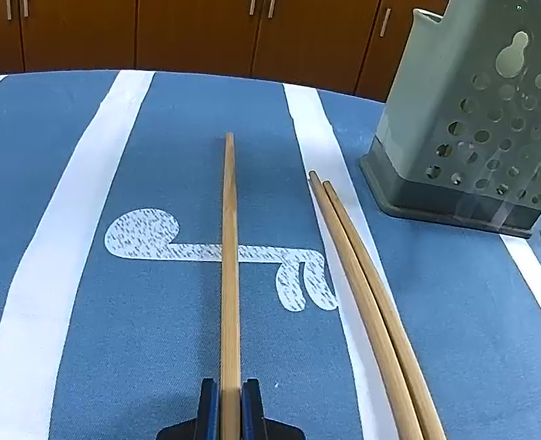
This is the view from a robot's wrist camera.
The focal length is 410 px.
The z-distance from the camera to the long bamboo chopstick at [229, 258] is 16.5 cm.
The estimated distance from the spot at pixel [186, 12] to the long bamboo chopstick at [229, 258] is 120.2 cm.
The image puts the perforated green plastic utensil holder at [490, 125] at a depth of 18.7 cm.
Going straight from the spot at pixel [470, 264] to the perforated green plastic utensil holder at [490, 125] covers 7.6 cm.
The spot at pixel [408, 144] is at a depth of 20.3 cm.
The depth at the spot at pixel [484, 291] is 19.3 cm.
